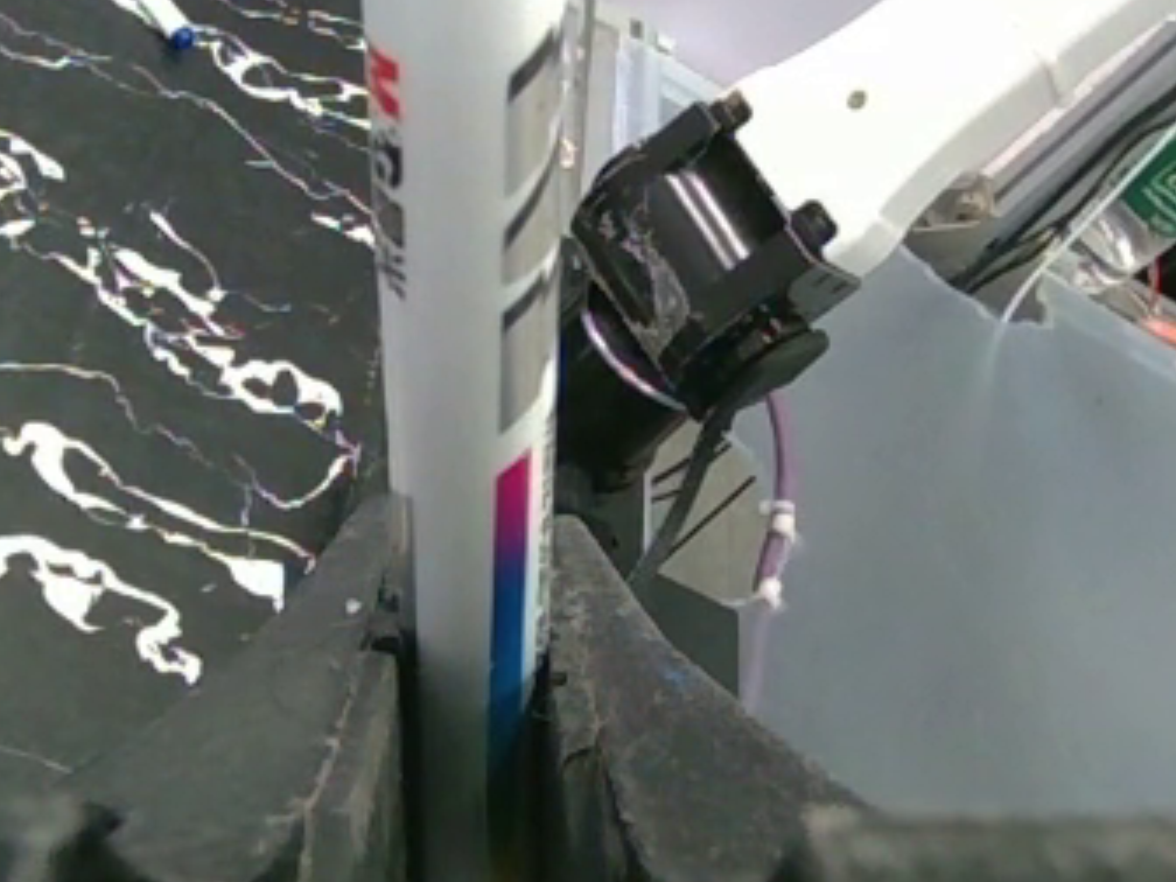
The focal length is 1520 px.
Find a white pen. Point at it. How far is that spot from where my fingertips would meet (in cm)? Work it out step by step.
Where the fingertips would meet: at (473, 531), depth ≈ 14.9 cm
White pen: at (460, 127), depth ≈ 8.0 cm
Ahead = object depth - fingertip depth = 8.0 - 14.9 = -6.9 cm
Right of the fingertips ≈ 0.0 cm
Down from the fingertips ≈ -2.9 cm
Total distance = sqrt(ahead^2 + right^2 + down^2) = sqrt((-6.9)^2 + 0.0^2 + (-2.9)^2) = 7.5 cm
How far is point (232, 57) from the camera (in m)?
0.616
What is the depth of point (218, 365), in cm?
51.7
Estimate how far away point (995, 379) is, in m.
0.789
